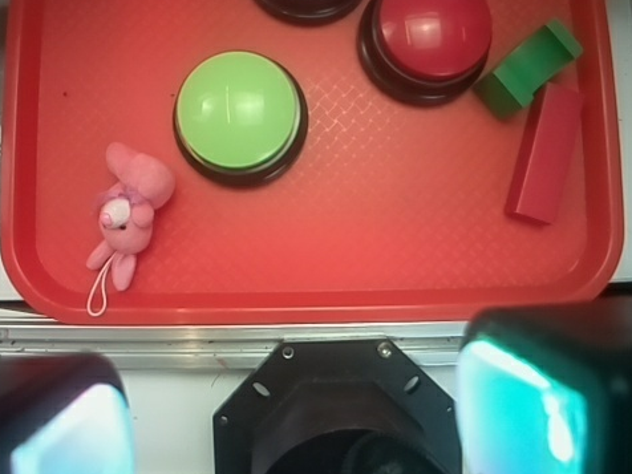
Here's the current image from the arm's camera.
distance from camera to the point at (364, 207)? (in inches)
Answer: 12.0 inches
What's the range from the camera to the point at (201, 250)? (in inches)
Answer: 11.7 inches
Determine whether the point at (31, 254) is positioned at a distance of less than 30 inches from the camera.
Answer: yes
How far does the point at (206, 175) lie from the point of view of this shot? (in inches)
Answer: 11.5 inches
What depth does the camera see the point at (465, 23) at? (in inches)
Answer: 10.9 inches
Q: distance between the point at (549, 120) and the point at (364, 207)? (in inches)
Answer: 5.7 inches
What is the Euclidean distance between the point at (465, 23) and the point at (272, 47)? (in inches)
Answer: 5.1 inches
